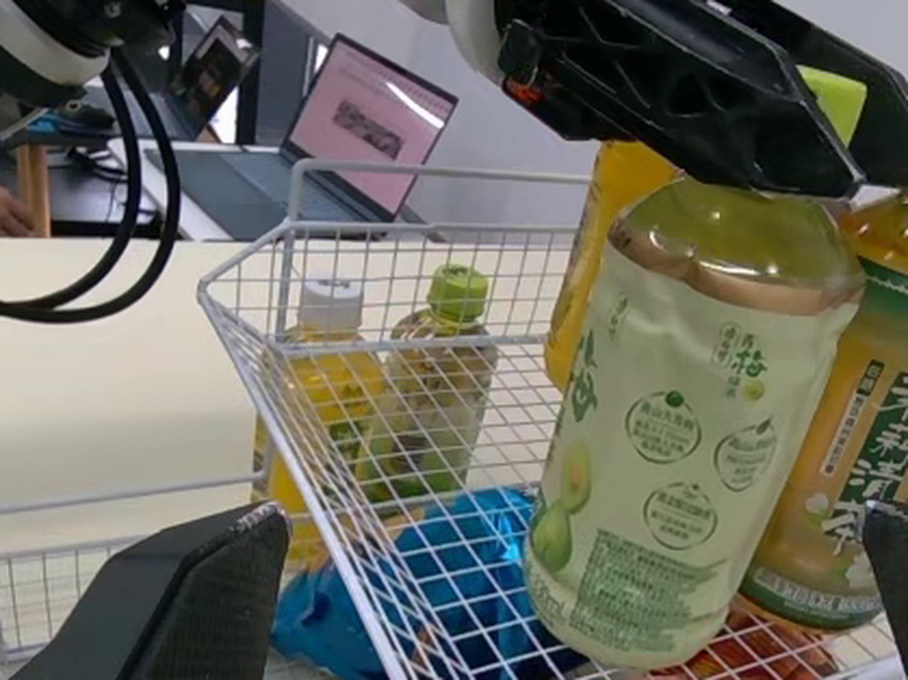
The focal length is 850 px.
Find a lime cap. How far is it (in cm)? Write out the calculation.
Pixel: (456, 295)
Edges: (431, 283), (486, 301)
Span in the image = √((486 − 431)² + (301 − 283)²) = 58 px
Real span ≈ 2.9 cm
Distance = focal length × real span ÷ span in the image = 850 × 2.9 ÷ 58 = 42.5 cm
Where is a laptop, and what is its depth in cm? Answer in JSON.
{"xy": [365, 111], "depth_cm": 123.3}
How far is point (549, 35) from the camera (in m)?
0.19
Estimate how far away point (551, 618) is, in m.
0.23
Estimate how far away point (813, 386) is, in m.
0.19
